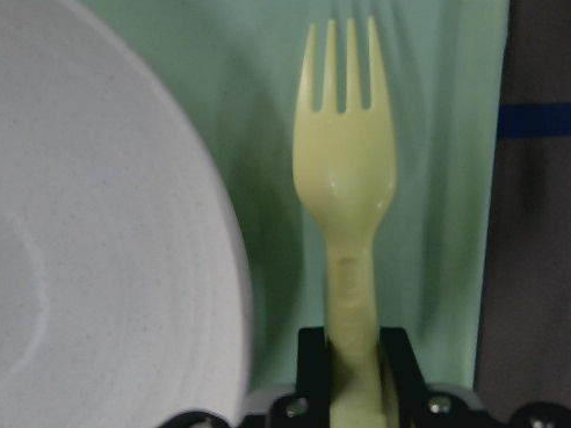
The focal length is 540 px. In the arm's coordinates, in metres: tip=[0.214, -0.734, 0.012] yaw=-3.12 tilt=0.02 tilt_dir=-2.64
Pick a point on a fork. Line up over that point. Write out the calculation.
Fork: at (345, 146)
Spot straight below the gripper: (352, 362)
Error right in the picture ≈ -0.002 m
Error up in the picture ≈ 0.064 m
Picture right, in the arm's axes = (cos(yaw), sin(yaw)) = (cos(-3.12), sin(-3.12)) = (-1.000, -0.022)
Picture up, in the arm's axes = (-sin(yaw), cos(yaw)) = (0.022, -1.000)
Move = error right × picture right + error up × picture up = -0.002 × (-1.000, -0.022) + 0.064 × (0.022, -1.000) = (0.003, -0.064) m
New position = tip + move = (0.214, -0.734) + (0.003, -0.064) = (0.217, -0.798) m
Length of the move = √(0.003² + (-0.064)²) = 0.064 m
Lined up before moving (within 0.02 m)? 0.064 ≥ 0.02, so no
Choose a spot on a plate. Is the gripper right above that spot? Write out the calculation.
Plate: at (94, 295)
Spot straight below the gripper: (352, 362)
Error right in the picture ≈ -0.078 m
Error up in the picture ≈ 0.021 m
Picture right, in the arm's axes = (cos(yaw), sin(yaw)) = (cos(-3.12), sin(-3.12)) = (-1.000, -0.022)
Picture up, in the arm's axes = (-sin(yaw), cos(yaw)) = (0.022, -1.000)
Move = error right × picture right + error up × picture up = -0.078 × (-1.000, -0.022) + 0.021 × (0.022, -1.000) = (0.078, -0.019) m
New position = tip + move = (0.214, -0.734) + (0.078, -0.019) = (0.292, -0.753) m
Length of the move = √(0.078² + (-0.019)²) = 0.080 m
Lined up (within 0.02 m)? 0.080 ≥ 0.02, so no
